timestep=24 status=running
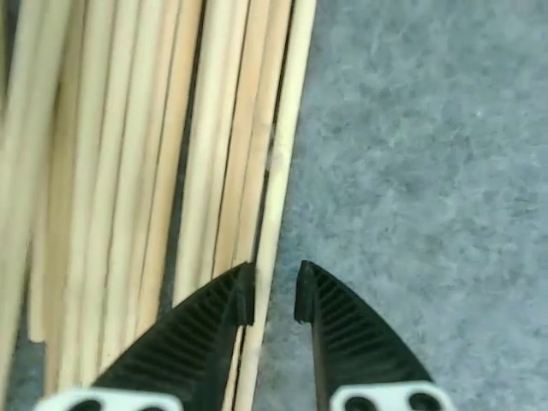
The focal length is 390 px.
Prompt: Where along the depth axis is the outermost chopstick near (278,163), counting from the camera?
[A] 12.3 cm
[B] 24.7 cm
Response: [A]

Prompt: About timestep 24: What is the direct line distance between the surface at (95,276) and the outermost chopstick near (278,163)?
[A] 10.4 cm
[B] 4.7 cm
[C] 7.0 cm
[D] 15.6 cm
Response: [C]

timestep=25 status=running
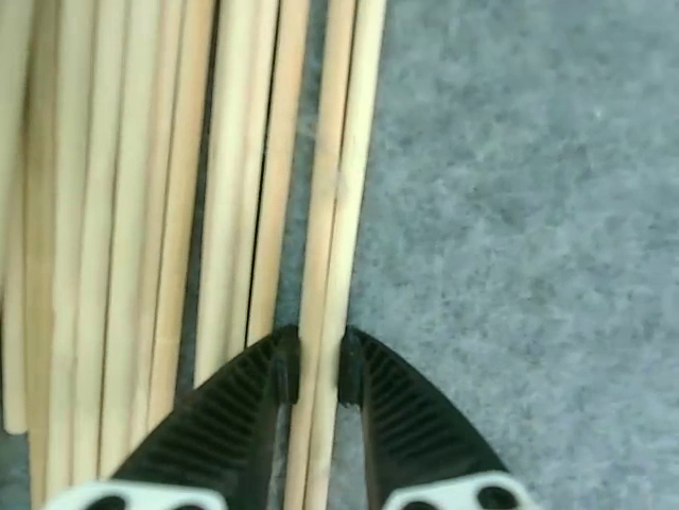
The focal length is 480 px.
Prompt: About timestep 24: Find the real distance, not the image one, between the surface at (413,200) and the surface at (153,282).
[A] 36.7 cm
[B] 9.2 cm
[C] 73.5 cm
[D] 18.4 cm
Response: [B]

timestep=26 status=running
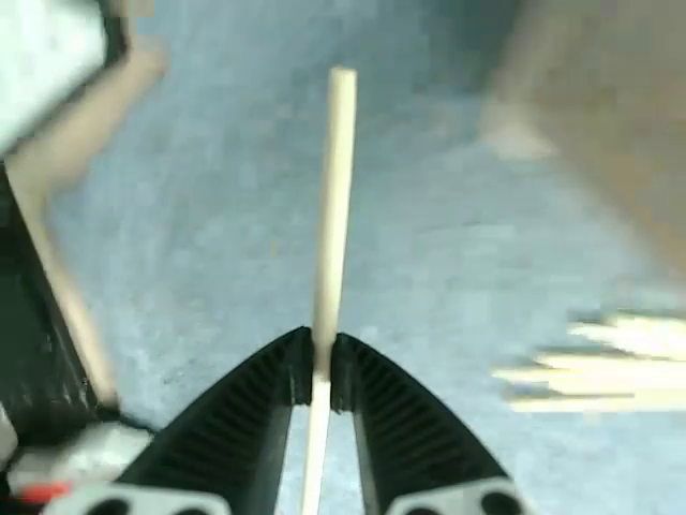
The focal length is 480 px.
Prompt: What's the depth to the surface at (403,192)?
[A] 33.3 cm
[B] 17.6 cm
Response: [B]

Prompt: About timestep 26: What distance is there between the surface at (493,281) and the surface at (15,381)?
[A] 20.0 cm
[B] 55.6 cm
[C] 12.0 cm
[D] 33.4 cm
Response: [A]

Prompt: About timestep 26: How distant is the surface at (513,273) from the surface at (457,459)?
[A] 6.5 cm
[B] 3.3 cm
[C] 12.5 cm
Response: [C]

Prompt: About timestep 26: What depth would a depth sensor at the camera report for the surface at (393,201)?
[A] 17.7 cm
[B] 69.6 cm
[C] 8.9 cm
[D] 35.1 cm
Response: [A]

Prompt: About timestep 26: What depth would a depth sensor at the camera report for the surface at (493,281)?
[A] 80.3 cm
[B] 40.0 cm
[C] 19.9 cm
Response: [C]

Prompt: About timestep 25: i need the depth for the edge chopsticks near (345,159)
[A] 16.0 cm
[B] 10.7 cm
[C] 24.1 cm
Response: [B]

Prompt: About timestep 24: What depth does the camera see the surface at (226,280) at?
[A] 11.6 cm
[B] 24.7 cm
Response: [A]

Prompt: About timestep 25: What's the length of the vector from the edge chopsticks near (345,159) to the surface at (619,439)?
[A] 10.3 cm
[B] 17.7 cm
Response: [A]

